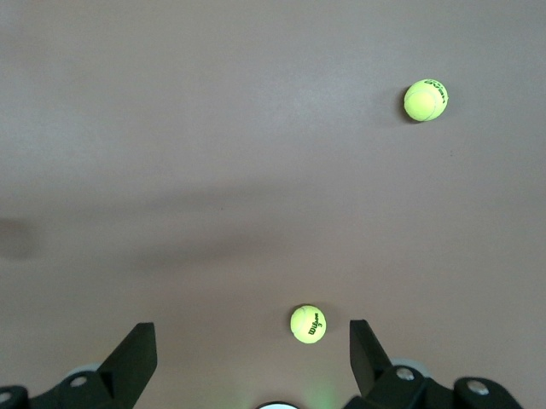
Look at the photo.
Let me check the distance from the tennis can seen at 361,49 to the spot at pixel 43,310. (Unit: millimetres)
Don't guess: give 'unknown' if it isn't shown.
unknown

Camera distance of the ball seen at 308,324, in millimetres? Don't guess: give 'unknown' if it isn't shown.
612 mm or so.

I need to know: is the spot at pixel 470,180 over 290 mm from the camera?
yep

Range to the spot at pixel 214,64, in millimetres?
Maybe 569 mm.

